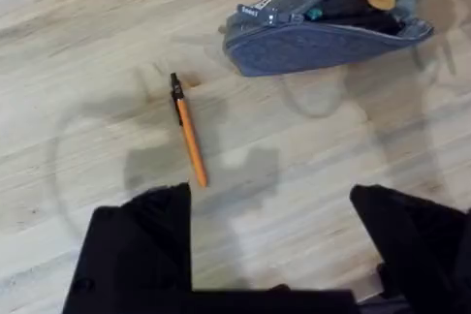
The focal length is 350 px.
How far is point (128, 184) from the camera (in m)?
0.443
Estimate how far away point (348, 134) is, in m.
0.472
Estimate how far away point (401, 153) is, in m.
0.484
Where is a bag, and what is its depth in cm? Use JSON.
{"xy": [326, 36], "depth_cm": 36.8}
